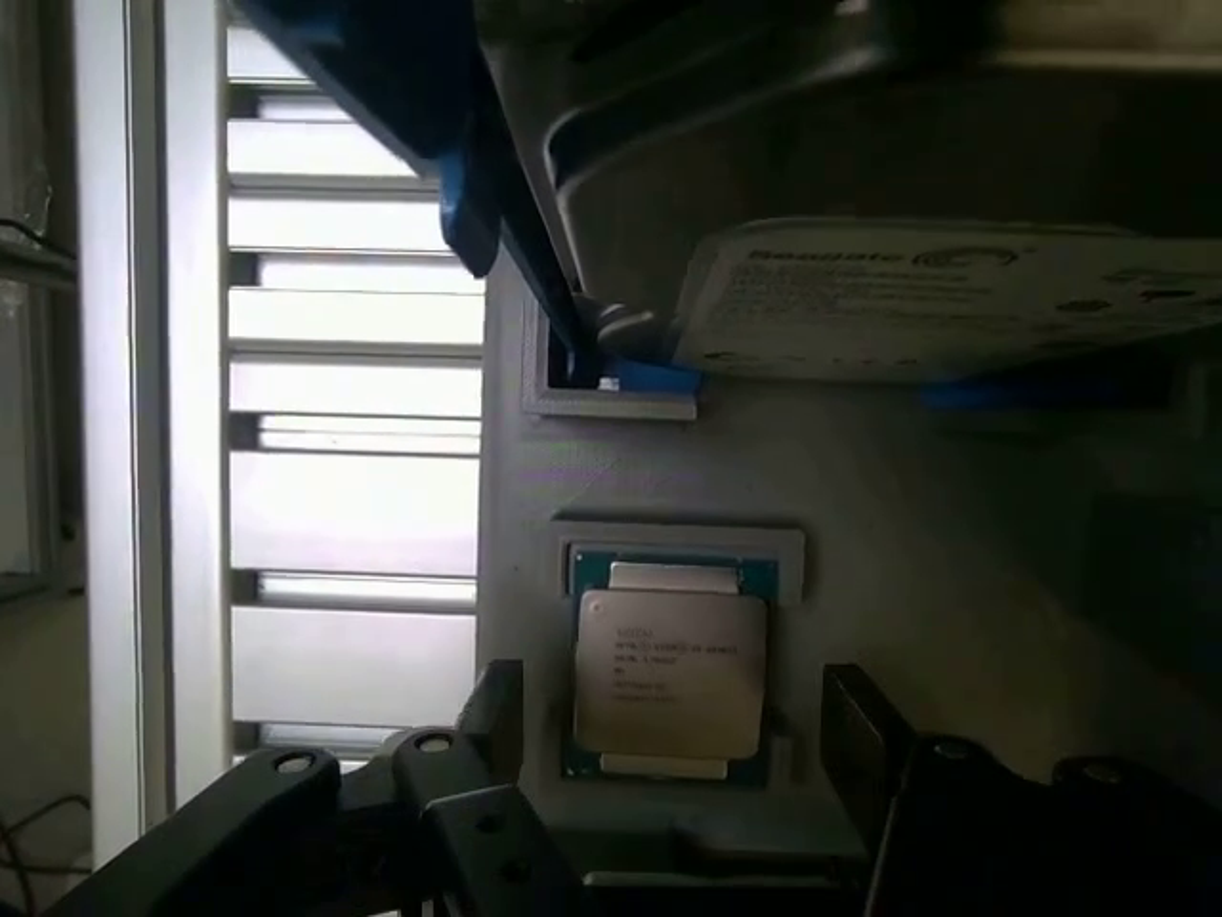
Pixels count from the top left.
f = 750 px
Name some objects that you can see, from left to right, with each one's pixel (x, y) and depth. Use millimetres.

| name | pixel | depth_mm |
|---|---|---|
| blue plastic bracket | [413, 73] | 38 |
| silver computer processor | [674, 675] | 167 |
| silver hard drive | [827, 190] | 48 |

